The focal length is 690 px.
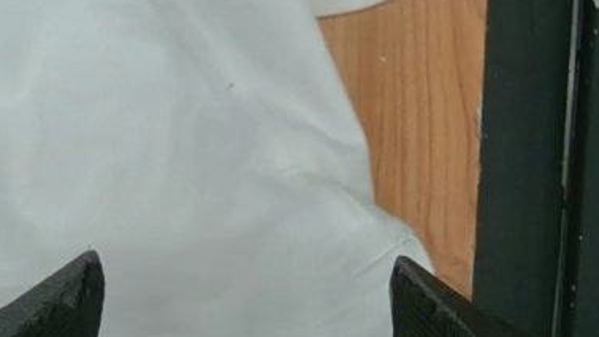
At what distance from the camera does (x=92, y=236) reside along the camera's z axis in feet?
0.74

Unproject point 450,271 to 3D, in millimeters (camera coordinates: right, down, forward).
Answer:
(60, 42, 280)

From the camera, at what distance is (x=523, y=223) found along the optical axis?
0.28 meters

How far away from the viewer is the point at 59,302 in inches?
4.32

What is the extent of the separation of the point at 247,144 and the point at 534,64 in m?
0.12

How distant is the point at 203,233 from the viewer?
0.23 metres

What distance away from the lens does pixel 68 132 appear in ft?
0.74

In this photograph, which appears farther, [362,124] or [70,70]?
[362,124]

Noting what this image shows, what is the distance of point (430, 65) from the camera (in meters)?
0.27

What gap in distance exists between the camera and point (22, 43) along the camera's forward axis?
228 millimetres

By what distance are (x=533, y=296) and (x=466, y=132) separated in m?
0.07

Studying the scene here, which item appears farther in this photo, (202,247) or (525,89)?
(525,89)

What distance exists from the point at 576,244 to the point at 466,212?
0.04 m

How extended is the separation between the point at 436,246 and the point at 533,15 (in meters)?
0.10

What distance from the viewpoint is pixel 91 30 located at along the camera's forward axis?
0.23 meters

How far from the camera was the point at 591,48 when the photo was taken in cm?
27.0

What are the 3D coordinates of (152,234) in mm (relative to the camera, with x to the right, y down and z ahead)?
(-50, 23, 228)

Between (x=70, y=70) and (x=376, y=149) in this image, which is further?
(x=376, y=149)

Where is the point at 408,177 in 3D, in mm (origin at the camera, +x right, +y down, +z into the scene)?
(43, 4, 276)

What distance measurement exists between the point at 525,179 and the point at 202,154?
0.13 meters

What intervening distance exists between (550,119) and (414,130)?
0.178 feet
